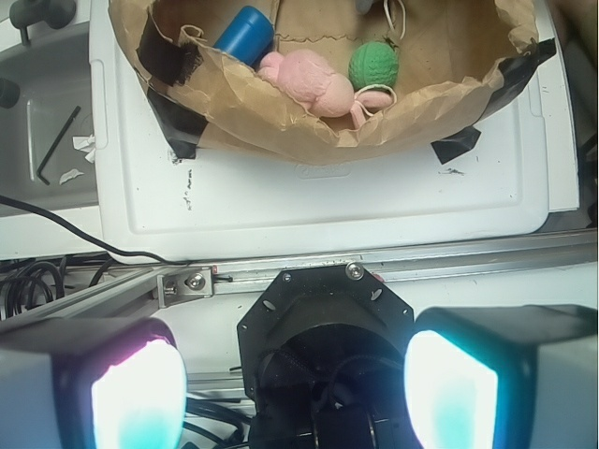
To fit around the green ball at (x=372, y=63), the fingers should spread 4.0 cm.
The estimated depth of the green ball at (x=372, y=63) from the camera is 24.9 cm.
